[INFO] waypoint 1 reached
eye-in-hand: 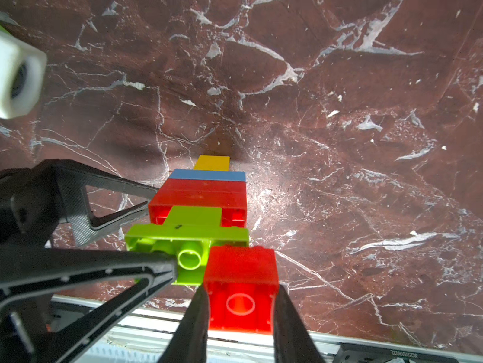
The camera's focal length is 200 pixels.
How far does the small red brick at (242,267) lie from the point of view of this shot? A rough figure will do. 9 cm
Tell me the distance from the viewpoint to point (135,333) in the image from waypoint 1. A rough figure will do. 34 cm
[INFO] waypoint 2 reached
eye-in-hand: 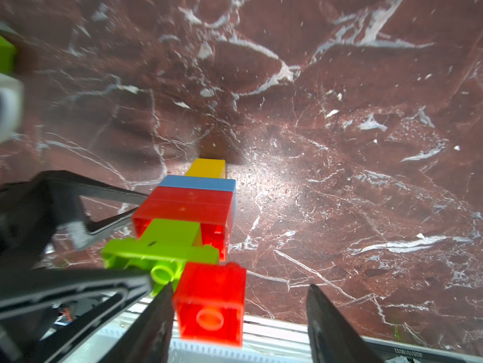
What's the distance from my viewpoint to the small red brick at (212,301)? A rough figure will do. 9 cm
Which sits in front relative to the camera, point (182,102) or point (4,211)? point (4,211)
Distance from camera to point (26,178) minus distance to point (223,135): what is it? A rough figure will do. 5 cm
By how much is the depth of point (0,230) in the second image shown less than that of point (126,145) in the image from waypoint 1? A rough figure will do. 11 cm
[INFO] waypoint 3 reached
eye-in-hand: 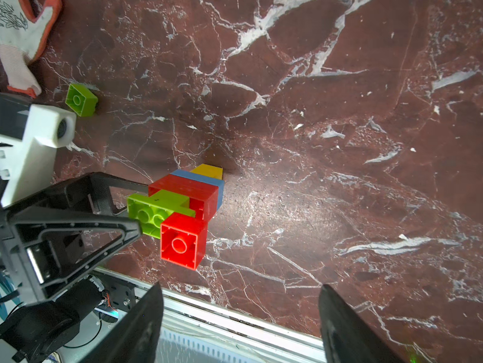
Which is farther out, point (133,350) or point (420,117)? point (420,117)
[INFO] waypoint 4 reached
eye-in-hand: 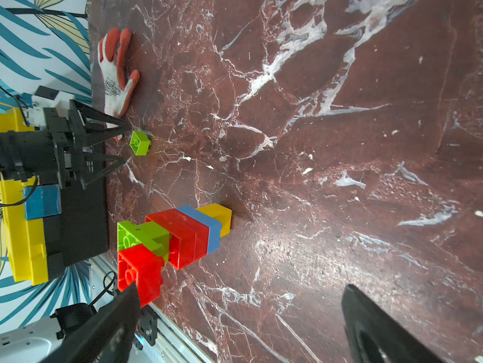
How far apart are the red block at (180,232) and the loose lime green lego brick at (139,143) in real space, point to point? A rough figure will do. 24 cm
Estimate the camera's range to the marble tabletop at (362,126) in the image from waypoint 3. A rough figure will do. 23 cm
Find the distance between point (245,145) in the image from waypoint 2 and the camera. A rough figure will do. 21 cm
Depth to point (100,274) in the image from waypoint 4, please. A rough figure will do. 63 cm
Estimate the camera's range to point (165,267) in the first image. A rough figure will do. 11 cm
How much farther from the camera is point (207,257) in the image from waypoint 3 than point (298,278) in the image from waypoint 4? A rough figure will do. 12 cm
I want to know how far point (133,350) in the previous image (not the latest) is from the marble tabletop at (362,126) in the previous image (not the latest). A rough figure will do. 26 cm
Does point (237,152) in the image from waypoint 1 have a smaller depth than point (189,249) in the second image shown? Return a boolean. false
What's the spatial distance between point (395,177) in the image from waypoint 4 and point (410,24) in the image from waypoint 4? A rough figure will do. 11 cm
